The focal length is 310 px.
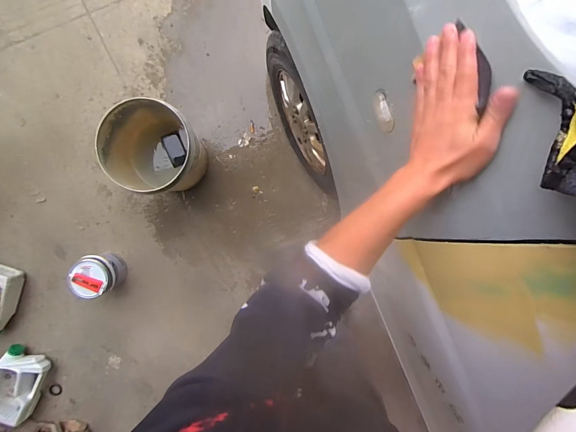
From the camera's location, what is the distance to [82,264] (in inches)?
45.94

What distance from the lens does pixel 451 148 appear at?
0.326 metres

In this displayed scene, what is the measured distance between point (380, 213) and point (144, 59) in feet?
4.564

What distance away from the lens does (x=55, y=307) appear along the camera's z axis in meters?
1.296

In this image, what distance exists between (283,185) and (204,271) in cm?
54.3

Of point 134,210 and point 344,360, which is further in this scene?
point 134,210

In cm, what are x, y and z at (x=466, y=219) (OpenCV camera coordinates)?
(22.3, 0.5, 38.6)

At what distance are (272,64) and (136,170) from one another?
635 mm

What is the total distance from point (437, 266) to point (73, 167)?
1.422 metres

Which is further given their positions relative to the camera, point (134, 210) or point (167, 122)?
point (134, 210)

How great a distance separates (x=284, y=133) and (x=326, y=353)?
2.958ft

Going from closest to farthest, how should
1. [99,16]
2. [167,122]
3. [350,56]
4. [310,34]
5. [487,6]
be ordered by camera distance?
[487,6]
[350,56]
[310,34]
[167,122]
[99,16]

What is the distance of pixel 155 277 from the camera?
4.526ft

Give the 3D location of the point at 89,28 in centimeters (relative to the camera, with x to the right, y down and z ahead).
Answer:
(-84.3, -79.6, 128.8)

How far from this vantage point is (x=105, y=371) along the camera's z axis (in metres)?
1.358

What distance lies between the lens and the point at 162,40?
52.36 inches

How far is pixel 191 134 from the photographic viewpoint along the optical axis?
1035 mm

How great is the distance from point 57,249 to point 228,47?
115.7cm

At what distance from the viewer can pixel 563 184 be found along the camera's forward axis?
8.93 inches

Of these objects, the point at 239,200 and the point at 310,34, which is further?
the point at 239,200

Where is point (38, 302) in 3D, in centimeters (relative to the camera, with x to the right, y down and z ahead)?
(-109.2, 37.8, 131.6)

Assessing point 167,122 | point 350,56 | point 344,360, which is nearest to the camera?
point 350,56

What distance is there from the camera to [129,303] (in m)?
1.377
